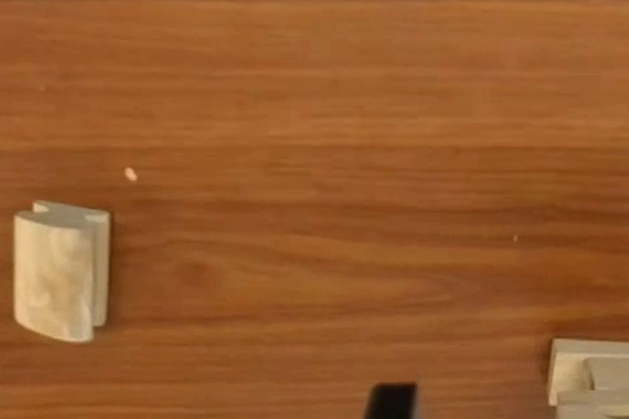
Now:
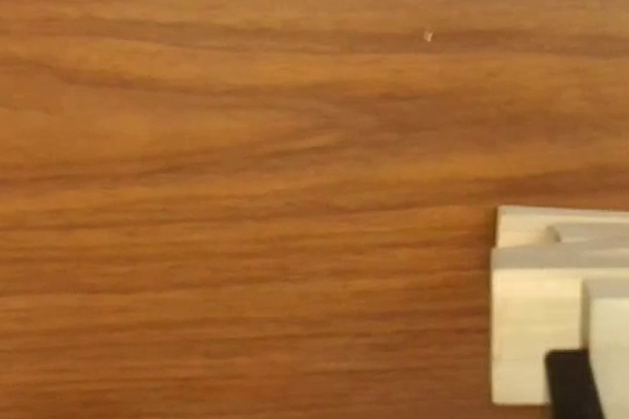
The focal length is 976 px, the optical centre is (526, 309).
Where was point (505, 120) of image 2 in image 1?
[559, 287]
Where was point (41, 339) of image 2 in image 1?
[261, 408]
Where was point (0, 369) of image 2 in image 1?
out of view
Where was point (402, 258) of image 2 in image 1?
[490, 365]
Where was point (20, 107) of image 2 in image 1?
[256, 273]
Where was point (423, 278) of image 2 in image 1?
[502, 377]
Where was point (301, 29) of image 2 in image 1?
[434, 233]
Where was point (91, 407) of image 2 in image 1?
out of view
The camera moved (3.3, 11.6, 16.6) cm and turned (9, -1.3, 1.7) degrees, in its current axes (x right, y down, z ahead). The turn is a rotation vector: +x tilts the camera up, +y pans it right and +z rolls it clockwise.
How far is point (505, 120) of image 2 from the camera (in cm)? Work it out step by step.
In image 1: (559, 287)
Lens distortion: small
Corrected for the turn = (559, 287) rotated by (-9, 1.3, -1.7) degrees = (583, 440)
Shift in y = 440 - 120 = 320 px
Pixels from centre = 440 - 309 = 131 px
Depth = (focal length * move down - pixels from centre * move ahead) / shift = (976 * 11.6 - 131 * 16.6) / 320 = (11321.6 - 2174.6) / 320 = 9147 / 320 = 28.6 cm
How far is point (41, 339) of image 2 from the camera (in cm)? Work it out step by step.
In image 1: (261, 408)
Lens distortion: small
Corrected for the turn = (261, 408) rotated by (-9, 1.3, -1.7) degrees = (283, 573)
Shift in x = 283 - 41 = 242 px
Pixels from centre = 283 - 526 = -243 px
Depth = (focal length * move right - pixels from centre * move ahead) / shift = (976 * 3.3 - (-243) * 16.6) / 242 = (3220.8 - (-4033.8)) / 242 = 7254.6 / 242 = 30.0 cm
